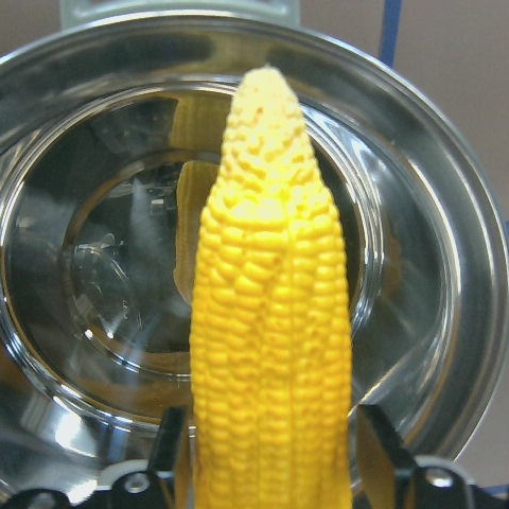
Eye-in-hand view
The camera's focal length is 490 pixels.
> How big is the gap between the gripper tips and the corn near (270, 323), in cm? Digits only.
4.5
